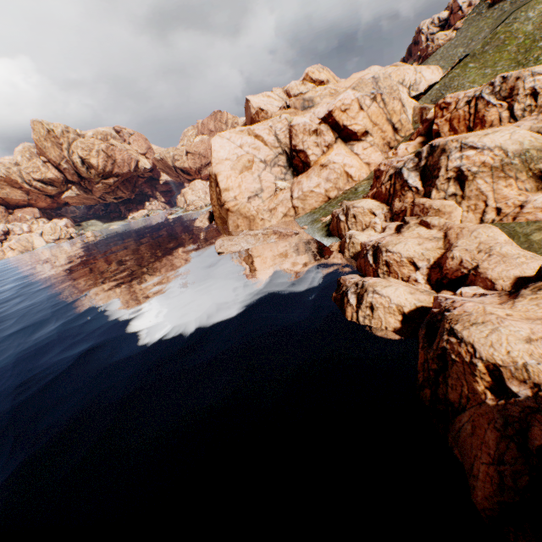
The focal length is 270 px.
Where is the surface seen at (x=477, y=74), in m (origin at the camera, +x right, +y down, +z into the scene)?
(45.42, -43.18, 59.69)

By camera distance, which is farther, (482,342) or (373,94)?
(373,94)

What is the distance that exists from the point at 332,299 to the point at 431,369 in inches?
423

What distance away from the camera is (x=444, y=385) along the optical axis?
11.1 m

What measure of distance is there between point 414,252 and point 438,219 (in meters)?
5.08

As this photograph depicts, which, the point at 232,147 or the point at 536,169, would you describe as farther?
the point at 232,147

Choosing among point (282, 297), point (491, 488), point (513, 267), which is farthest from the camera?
point (282, 297)

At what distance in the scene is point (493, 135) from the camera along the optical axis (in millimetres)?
22984

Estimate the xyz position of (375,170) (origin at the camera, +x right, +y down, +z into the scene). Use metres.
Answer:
(13.82, -13.26, 35.81)

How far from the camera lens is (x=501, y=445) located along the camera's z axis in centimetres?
825

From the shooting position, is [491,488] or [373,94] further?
[373,94]

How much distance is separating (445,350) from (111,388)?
63.8ft

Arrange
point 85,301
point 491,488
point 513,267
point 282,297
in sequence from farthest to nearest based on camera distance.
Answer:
point 85,301
point 282,297
point 513,267
point 491,488

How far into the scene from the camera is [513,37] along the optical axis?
200ft

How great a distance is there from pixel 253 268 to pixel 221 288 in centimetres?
515

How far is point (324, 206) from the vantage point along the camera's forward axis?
4891cm

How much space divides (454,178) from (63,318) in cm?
4337

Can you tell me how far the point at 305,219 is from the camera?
48625 mm

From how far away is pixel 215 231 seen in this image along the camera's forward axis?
59844mm

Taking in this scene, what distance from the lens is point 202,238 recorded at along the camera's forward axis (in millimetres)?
56281

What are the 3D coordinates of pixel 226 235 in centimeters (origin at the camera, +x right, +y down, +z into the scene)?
(-873, -690, 5322)

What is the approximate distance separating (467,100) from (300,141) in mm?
28920

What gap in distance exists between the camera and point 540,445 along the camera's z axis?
746 cm
